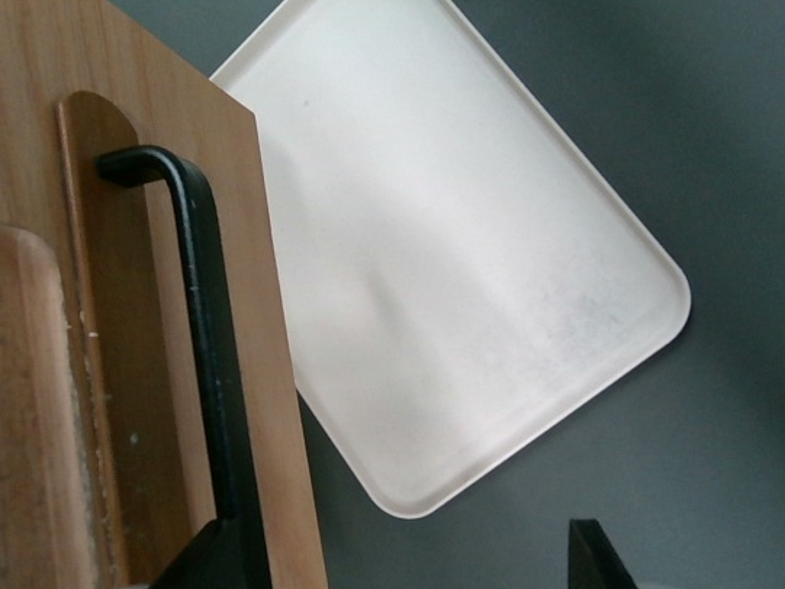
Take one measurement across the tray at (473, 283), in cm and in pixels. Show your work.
Actual size ~ 38.0 cm
Edges: (264, 22), (553, 422)
Size in the image = sqrt((553 - 264)**2 + (422 - 22)**2) = 493 px
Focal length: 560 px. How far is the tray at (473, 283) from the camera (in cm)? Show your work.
Distance from the camera = focal length * actual size / size in the image = 560 * 38.0 / 493 = 43.2 cm
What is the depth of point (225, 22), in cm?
45.5
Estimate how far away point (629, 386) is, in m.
0.377
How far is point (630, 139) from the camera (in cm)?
37.4
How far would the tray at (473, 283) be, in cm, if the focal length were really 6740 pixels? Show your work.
Distance from the camera = focal length * actual size / size in the image = 6740 * 38.0 / 493 = 519.5 cm
